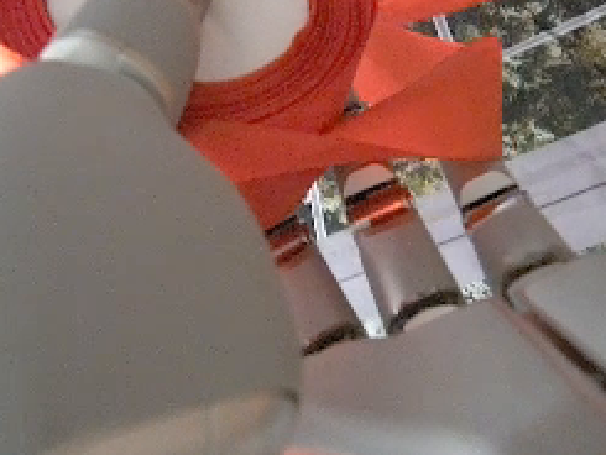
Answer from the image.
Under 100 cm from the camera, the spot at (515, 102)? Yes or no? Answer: yes
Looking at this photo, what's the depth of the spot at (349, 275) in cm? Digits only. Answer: 61.5
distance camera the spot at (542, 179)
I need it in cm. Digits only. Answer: 54.7
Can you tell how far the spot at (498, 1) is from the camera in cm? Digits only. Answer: 64.1
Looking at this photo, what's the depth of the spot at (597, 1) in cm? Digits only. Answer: 58.6
